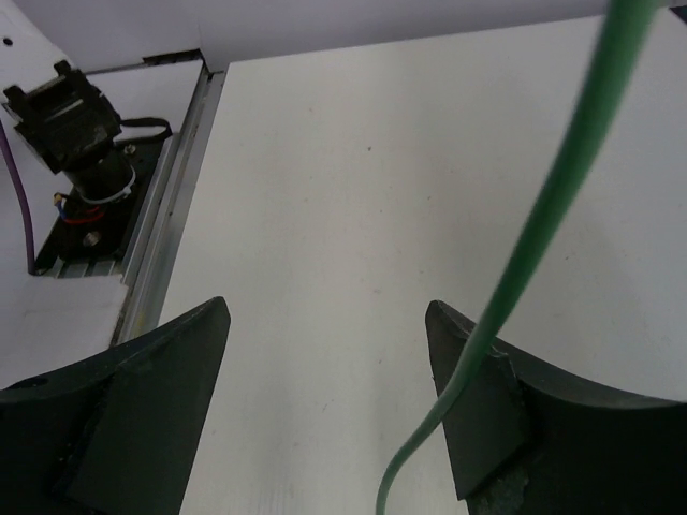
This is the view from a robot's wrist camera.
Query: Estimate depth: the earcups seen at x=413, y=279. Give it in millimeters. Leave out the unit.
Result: earcups not visible
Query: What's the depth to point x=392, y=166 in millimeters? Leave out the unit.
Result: 474
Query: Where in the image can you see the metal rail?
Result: x=172, y=215
